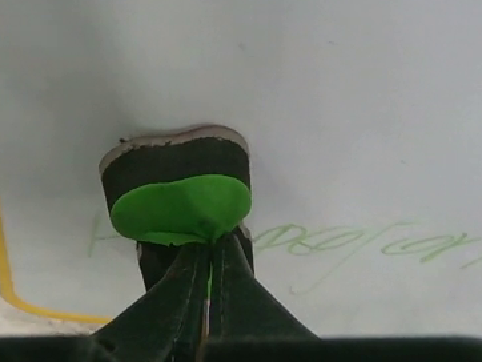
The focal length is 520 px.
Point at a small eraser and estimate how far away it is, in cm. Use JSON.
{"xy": [177, 204], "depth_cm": 13.1}
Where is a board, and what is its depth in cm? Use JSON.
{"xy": [340, 15], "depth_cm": 10.2}
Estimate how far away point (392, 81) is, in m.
0.116
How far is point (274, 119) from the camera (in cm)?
12.7
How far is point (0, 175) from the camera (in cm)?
14.9
